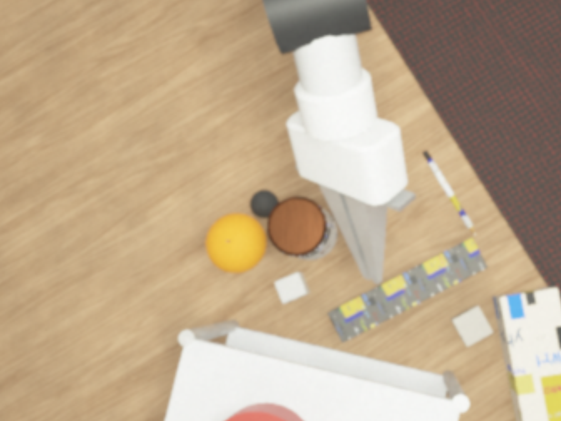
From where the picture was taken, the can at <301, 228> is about 76.8 centimetres away.
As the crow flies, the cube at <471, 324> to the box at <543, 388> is 10.5 centimetres.
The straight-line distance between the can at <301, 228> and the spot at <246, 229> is 9.6 centimetres.
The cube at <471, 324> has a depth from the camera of 81.1 centimetres.
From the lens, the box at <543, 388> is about 75.7 centimetres away.
